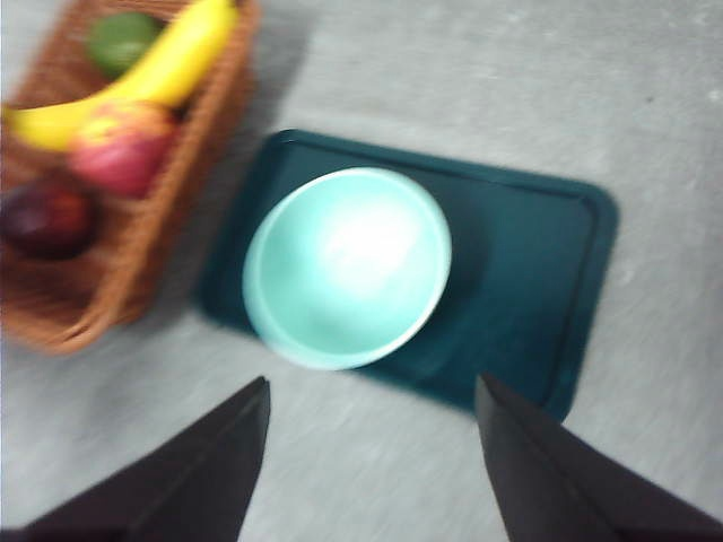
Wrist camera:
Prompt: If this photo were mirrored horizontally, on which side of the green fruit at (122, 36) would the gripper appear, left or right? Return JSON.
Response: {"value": "left"}

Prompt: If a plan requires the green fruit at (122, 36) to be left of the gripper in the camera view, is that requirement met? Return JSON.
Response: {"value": "yes"}

